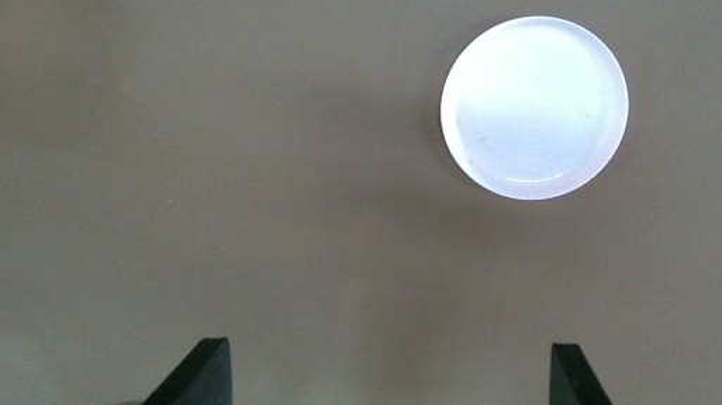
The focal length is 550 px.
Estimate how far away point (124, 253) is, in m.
0.63
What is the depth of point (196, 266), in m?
0.63
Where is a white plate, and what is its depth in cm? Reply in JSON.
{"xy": [535, 92], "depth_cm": 55.3}
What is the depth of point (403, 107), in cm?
56.7
